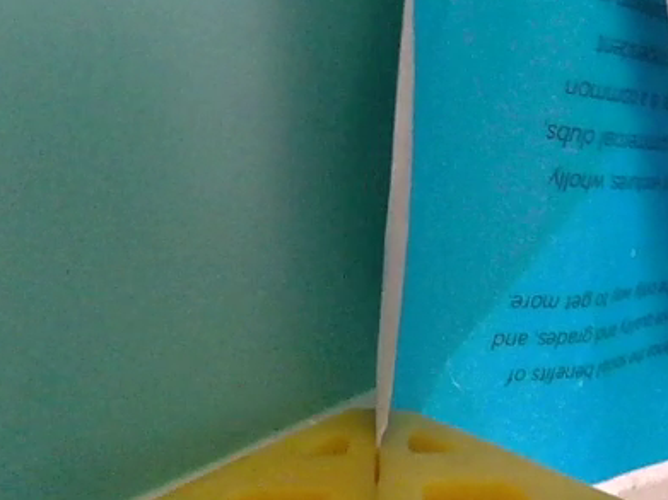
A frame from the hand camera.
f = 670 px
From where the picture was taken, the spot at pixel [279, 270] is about 9 cm away.
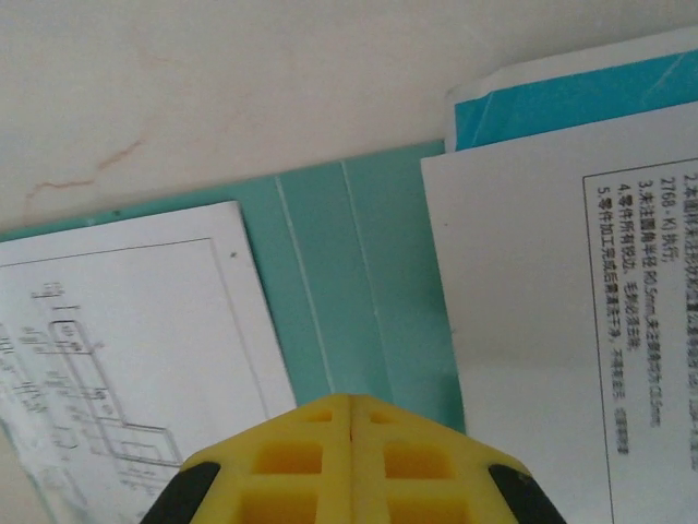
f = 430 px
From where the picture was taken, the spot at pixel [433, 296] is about 11 cm away.
